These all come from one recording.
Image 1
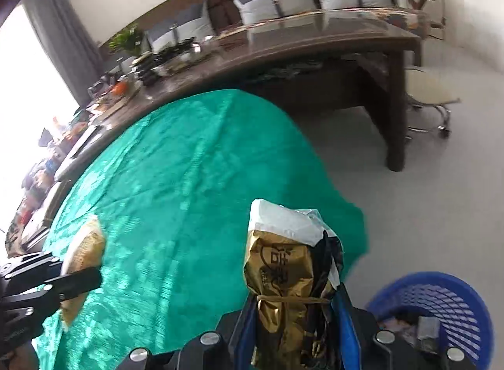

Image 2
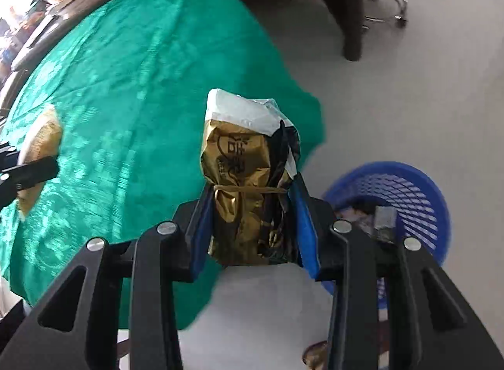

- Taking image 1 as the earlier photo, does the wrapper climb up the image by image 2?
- yes
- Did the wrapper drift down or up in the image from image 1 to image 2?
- up
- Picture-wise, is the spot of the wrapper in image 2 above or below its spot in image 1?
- above
